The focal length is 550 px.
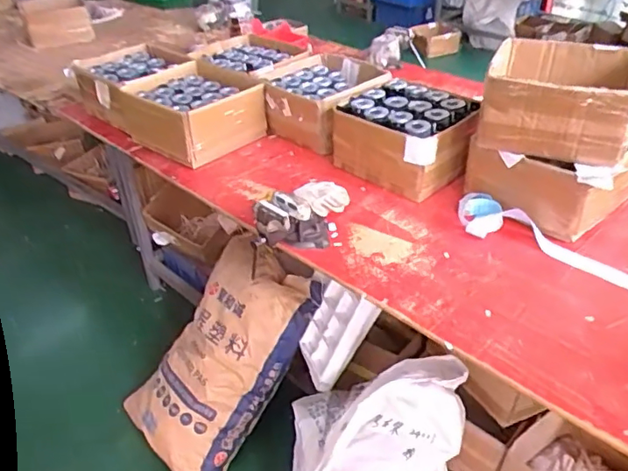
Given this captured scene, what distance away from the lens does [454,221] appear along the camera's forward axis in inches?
52.71

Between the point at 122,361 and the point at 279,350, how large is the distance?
0.715 metres

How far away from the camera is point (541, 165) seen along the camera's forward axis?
1.248 m

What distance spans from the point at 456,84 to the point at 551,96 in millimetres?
865

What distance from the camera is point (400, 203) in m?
1.428

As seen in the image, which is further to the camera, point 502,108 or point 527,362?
point 502,108

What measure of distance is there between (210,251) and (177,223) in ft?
1.046

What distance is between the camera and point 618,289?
1156 mm

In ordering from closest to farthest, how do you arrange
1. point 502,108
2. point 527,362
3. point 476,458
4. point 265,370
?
point 527,362 < point 502,108 < point 476,458 < point 265,370

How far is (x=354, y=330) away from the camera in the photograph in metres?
1.404

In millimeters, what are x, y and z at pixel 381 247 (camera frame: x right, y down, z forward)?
(157, 27, 1282)

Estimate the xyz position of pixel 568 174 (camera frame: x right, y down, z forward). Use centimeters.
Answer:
(55.6, -13.3, 120.6)

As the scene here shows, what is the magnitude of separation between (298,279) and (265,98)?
557 millimetres

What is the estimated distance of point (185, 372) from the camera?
63.02 inches

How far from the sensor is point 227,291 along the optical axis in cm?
162.5

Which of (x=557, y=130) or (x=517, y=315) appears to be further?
(x=557, y=130)

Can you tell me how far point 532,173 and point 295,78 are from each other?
0.804 meters

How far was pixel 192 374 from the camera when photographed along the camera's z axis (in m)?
1.566

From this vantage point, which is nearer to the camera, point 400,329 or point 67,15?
point 400,329

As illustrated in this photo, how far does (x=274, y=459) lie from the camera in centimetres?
159.9

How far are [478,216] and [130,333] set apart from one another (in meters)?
1.375

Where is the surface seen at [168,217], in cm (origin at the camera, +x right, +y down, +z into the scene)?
(-57.9, -7.2, 219.4)

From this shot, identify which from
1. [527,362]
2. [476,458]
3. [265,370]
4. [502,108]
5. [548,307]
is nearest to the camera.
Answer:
[527,362]
